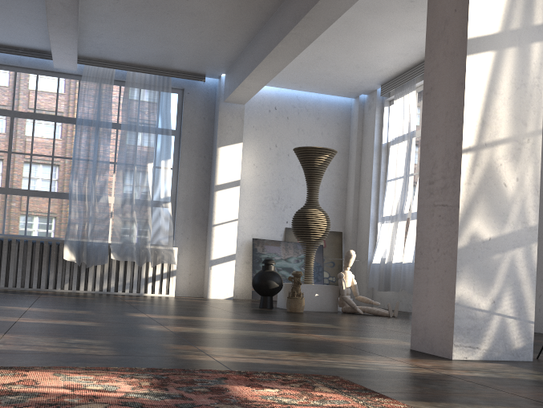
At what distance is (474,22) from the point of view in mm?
4518

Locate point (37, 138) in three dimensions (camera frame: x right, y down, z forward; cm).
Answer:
(-395, -110, 1230)

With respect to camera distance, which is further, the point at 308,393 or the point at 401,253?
the point at 401,253

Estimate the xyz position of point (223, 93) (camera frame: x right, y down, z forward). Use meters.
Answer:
(-0.85, -1.96, 12.88)

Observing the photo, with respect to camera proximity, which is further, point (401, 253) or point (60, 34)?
point (401, 253)

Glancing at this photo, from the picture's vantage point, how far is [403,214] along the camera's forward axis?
11404 mm

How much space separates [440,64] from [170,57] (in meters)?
7.88

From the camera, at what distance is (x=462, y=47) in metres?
4.55

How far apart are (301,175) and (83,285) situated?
14.6 feet

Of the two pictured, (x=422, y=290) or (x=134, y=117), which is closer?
(x=422, y=290)

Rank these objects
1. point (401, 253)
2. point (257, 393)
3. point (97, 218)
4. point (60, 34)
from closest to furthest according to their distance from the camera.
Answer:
point (257, 393), point (60, 34), point (401, 253), point (97, 218)

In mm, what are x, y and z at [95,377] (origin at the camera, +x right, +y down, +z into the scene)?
(-674, 666, 2736)

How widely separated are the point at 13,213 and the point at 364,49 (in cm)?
636

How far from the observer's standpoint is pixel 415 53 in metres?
10.9

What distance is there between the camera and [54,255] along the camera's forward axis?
11907mm

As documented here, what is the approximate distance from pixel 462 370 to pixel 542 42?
2285 mm

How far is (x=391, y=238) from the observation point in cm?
1156

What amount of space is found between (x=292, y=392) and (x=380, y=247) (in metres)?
9.50

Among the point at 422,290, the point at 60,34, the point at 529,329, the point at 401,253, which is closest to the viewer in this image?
the point at 529,329

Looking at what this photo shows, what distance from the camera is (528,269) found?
14.7ft

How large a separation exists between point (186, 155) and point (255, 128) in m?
1.40

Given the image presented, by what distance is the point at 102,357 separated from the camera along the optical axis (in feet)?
11.7

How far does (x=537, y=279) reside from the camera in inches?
301
